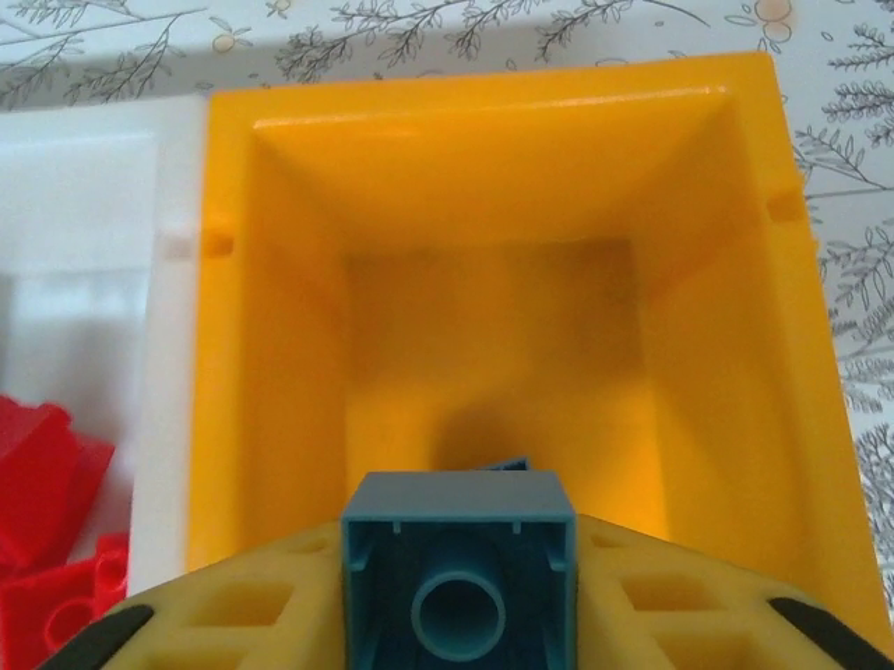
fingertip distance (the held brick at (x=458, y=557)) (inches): 0.8
